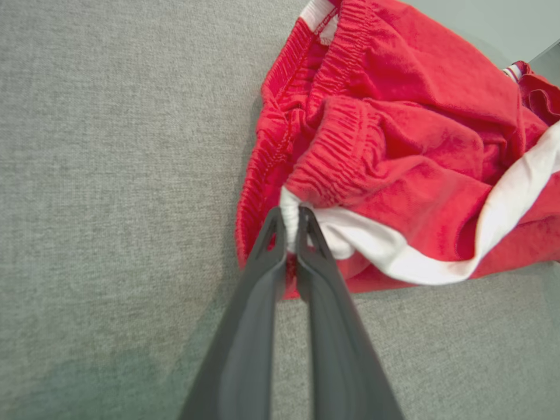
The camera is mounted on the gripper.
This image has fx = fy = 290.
Which is the more distant of the point at <34, 102> and the point at <283, 89>? -> For the point at <34, 102> versus the point at <283, 89>, the deeper object is the point at <283, 89>.
what is distance of the point at <119, 178> to the camera -> Along the camera's viewing axis, the point at <119, 178> is 11.1 centimetres out.
Judging by depth only, is the point at <123, 308> nearer to the viewer than the point at <55, 58>? Reply YES or NO. -> YES.
What is the distance between the camera and the point at <11, 38>? -> The estimated depth of the point at <11, 38> from the camera is 11.4 centimetres.
what depth is the point at <210, 323> at -> From where the picture was taken, the point at <210, 323> is about 10.7 centimetres away.
How far off is the point at <123, 308> from the point at <34, 102>? -> The 3D distance between the point at <34, 102> and the point at <123, 308> comes to 9.0 centimetres.
